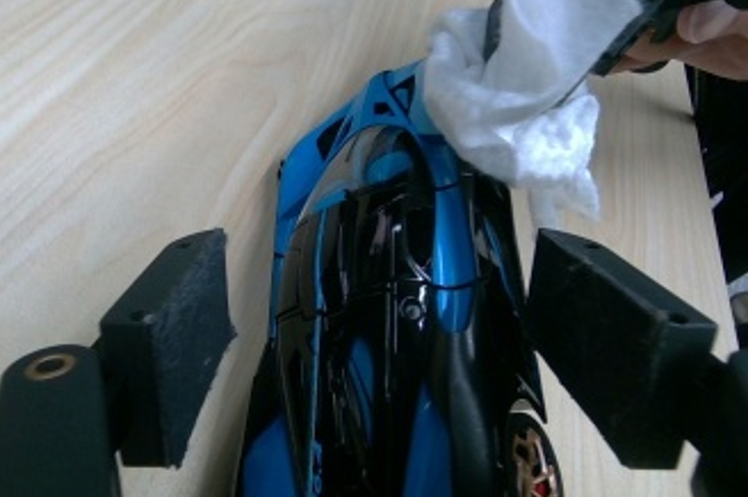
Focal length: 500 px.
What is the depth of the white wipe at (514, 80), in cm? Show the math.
Physical size: about 4.2 cm
Endpoints: (425, 62), (595, 97)
Size in the image = sqrt((595 - 425)^2 + (97 - 62)^2) = 174 px
Distance = focal length * physical size / size in the image = 500 * 4.2 / 174 = 12.1 cm
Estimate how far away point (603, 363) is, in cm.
7.9
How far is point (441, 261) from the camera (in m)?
0.091
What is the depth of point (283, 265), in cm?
12.4
